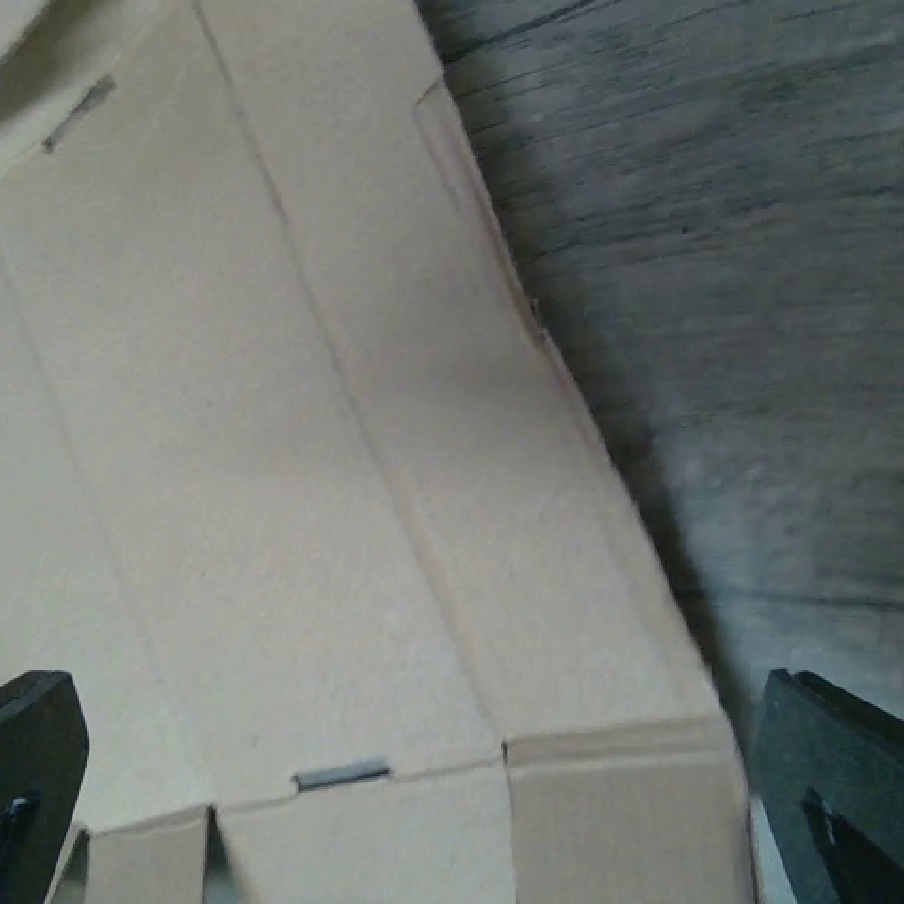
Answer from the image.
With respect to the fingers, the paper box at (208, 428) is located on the left.
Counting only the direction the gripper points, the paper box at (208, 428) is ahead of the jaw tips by 9.1 centimetres.
